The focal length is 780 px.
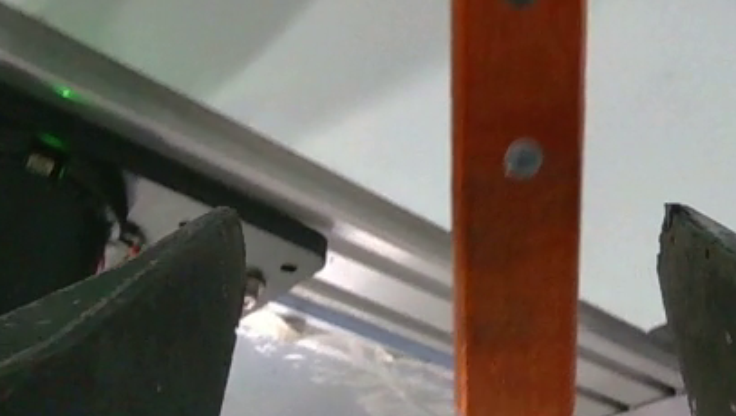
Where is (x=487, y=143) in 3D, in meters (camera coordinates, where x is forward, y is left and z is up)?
(0.136, -0.021, 0.011)

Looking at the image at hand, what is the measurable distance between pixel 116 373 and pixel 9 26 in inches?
6.12

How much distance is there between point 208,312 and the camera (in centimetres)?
11.9

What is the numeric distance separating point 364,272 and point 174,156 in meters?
0.087

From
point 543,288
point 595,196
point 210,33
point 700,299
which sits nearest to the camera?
point 700,299

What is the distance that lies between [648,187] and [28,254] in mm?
185

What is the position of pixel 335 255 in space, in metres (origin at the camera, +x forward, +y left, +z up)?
(0.291, 0.011, -0.017)

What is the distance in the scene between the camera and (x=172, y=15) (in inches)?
8.03

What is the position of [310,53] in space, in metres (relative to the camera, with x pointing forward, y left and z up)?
(0.212, 0.015, 0.042)

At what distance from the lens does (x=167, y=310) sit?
4.05 inches

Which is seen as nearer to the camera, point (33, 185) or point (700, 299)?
point (700, 299)

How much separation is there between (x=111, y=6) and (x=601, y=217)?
0.169 metres

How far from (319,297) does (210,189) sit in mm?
79

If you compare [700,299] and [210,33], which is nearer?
[700,299]

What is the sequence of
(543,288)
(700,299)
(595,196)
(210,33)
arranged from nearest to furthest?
(700,299)
(543,288)
(210,33)
(595,196)

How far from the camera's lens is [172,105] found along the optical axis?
236 mm

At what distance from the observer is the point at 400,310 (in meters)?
0.321

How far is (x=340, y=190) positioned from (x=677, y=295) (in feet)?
0.498

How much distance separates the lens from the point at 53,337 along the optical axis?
0.274 ft

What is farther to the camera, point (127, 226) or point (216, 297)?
point (127, 226)

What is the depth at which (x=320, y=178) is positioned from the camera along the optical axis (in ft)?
0.853

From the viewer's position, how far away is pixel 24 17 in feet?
0.692

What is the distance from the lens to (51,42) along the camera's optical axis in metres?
0.217
